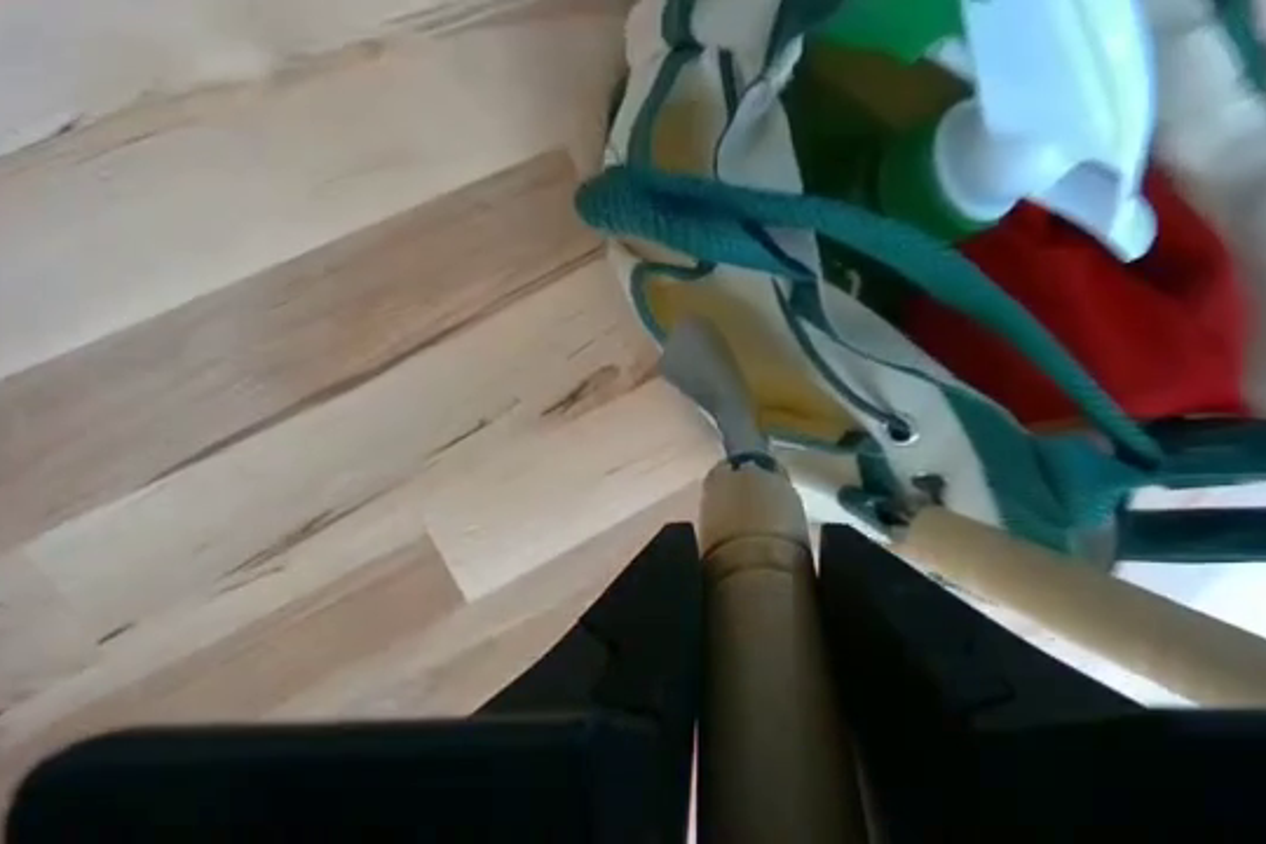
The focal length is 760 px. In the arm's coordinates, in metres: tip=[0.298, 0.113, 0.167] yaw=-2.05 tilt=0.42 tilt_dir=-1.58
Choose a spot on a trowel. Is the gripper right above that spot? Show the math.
Trowel: at (751, 507)
Where the gripper would land: (538, 394)
Gap right in the picture ≈ -0.004 m
Gap up in the picture ≈ 0.008 m, after correcting for the viewing angle (in raw pixels, the point is below the landing spot)
Picture right, in the arm's axes = (cos(yaw), sin(yaw)) = (cos(-2.05), sin(-2.05)) = (-0.461, -0.887)
Picture up, in the arm's axes = (-sin(yaw), cos(yaw)) = (0.887, -0.461)
Move = gap right × picture right + gap up × picture up = -0.004 × (-0.461, -0.887) + 0.008 × (0.887, -0.461) = (0.009, 0.000) m
Target = tip + move = (0.298, 0.113) + (0.009, 0.000) = (0.307, 0.113) m
Distance to move = √(0.009² + 0.000²) = 0.009 m
Lined up (within 0.02 m)? 0.009 < 0.02, so yes
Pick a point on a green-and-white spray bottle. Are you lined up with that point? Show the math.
Green-and-white spray bottle: at (1032, 106)
Where the gripper would land: (538, 394)
Gap right in the picture ≈ 0.072 m
Gap up in the picture ≈ 0.074 m
Picture right, in the arm's axes = (cos(yaw), sin(yaw)) = (cos(-2.05), sin(-2.05)) = (-0.461, -0.887)
Picture up, in the arm's axes = (-sin(yaw), cos(yaw)) = (0.887, -0.461)
Move = gap right × picture right + gap up × picture up = 0.072 × (-0.461, -0.887) + 0.074 × (0.887, -0.461) = (0.032, -0.098) m
Target = tip + move = (0.298, 0.113) + (0.032, -0.098) = (0.330, 0.015) m
Distance to move = √(0.032² + (-0.098)²) = 0.103 m
Lined up (within 0.02 m)? 0.103 ≥ 0.02, so no
